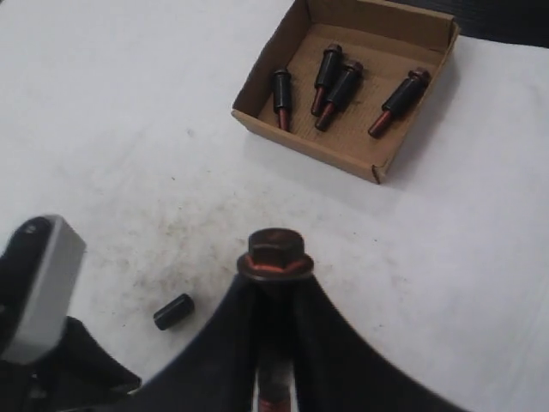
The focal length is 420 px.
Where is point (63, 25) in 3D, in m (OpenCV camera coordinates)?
(-0.301, -0.230, 0.605)

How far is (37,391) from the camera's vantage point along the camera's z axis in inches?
9.63

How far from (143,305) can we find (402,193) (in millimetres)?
264

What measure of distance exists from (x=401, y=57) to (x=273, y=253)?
353mm

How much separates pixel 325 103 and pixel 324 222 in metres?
0.12

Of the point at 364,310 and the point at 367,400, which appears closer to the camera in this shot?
the point at 367,400

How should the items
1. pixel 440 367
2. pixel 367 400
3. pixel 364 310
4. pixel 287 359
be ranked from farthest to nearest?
pixel 364 310 → pixel 440 367 → pixel 287 359 → pixel 367 400

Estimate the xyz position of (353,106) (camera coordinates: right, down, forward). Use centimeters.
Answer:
(7.6, -7.7, 40.4)

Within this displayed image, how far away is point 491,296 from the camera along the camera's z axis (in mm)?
314

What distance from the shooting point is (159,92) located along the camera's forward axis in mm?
498

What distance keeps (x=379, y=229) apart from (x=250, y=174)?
0.14 meters

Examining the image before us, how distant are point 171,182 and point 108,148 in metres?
0.10

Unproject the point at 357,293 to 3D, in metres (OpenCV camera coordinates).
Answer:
(0.067, 0.087, 0.346)

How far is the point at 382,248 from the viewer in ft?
1.15

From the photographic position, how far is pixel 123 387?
29.5cm

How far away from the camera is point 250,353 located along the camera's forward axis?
0.294 ft

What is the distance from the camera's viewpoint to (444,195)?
0.35m

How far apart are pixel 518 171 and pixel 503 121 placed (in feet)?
0.15

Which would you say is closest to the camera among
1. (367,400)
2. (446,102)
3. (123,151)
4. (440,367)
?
(367,400)

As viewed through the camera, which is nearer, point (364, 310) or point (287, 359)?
point (287, 359)

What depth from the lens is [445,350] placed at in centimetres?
31.1

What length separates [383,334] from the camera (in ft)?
1.08

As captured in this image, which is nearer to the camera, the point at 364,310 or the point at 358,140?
the point at 364,310
